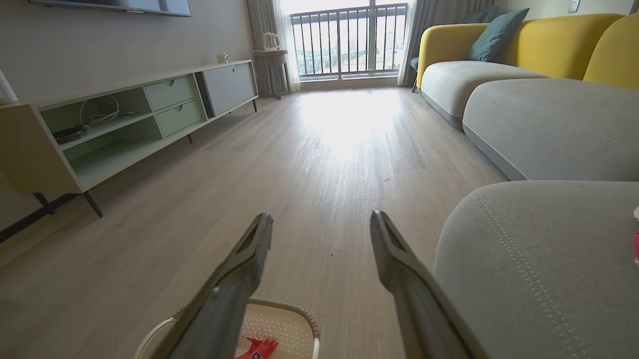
- Would you say point (x=160, y=227) lies more than 2 feet from where the camera is? Reply YES or NO.
- YES
- For this image, determine the depth of point (x=486, y=88). [feet]
- 4.1 feet
- Which one is closer to the lens, point (x=150, y=238) or point (x=591, y=176), in this image?
- Point (x=591, y=176)
